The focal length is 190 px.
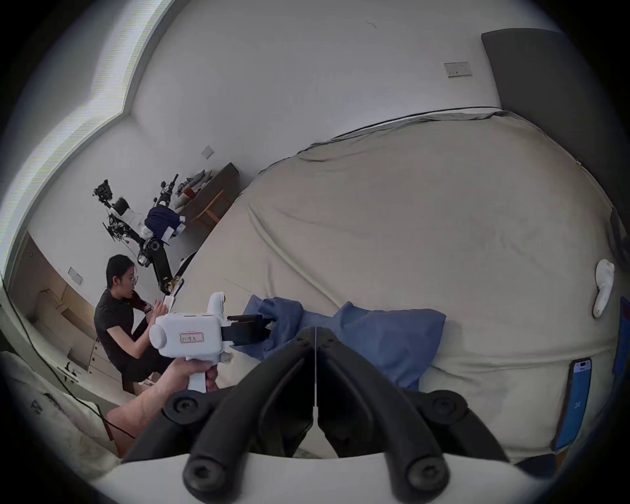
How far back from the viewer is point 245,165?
1.560 metres

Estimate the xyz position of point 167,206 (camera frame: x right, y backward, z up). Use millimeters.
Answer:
(-1202, -1185, 375)

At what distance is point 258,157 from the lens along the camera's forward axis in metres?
1.462

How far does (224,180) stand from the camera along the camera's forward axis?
4.970ft

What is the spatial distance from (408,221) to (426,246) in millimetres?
87

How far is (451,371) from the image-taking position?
0.596 feet

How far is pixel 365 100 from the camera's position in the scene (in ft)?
2.860

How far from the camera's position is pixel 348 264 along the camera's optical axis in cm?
40.9

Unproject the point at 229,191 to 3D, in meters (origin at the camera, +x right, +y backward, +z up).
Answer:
(-0.796, -1.566, 0.568)

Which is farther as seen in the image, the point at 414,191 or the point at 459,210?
the point at 414,191

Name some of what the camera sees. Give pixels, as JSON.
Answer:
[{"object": "phone", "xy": [575, 405]}]

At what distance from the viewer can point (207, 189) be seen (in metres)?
1.377

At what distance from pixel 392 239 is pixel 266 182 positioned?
1021 mm

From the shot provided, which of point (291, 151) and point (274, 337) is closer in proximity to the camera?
point (274, 337)

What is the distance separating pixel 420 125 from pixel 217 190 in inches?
62.39

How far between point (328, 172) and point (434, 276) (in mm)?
651

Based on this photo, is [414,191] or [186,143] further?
[186,143]

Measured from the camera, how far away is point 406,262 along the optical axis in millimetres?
338
